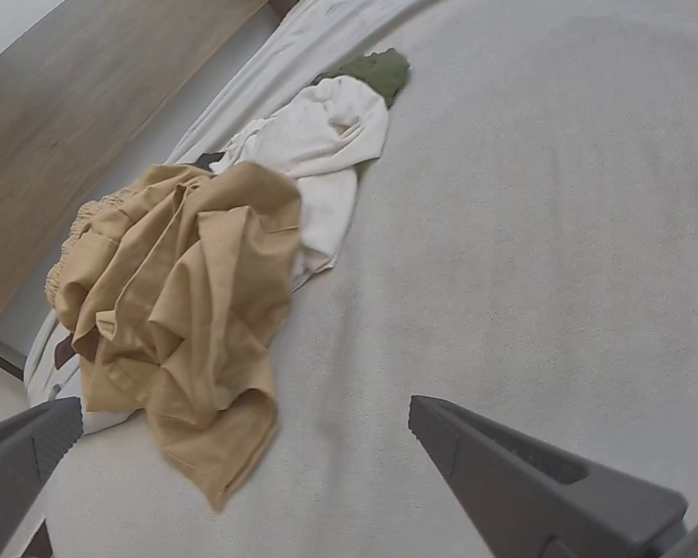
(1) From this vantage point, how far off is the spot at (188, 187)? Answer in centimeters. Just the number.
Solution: 23.4
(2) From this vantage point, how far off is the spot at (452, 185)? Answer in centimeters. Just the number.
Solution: 24.7
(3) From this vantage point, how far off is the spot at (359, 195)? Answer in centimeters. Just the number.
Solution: 29.5
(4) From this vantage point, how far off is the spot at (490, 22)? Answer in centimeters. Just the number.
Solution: 32.0
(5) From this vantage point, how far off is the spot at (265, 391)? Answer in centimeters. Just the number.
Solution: 21.6
